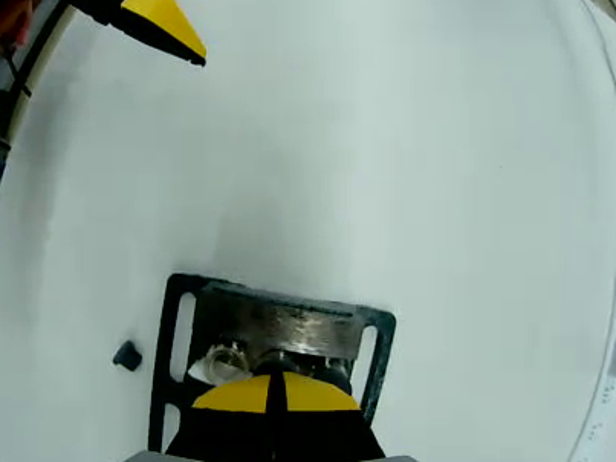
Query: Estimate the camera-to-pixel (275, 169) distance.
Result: Roughly 0.192 meters.
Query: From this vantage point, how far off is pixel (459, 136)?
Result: Roughly 0.205 meters.
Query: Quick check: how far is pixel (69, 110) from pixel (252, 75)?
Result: Roughly 0.146 meters.
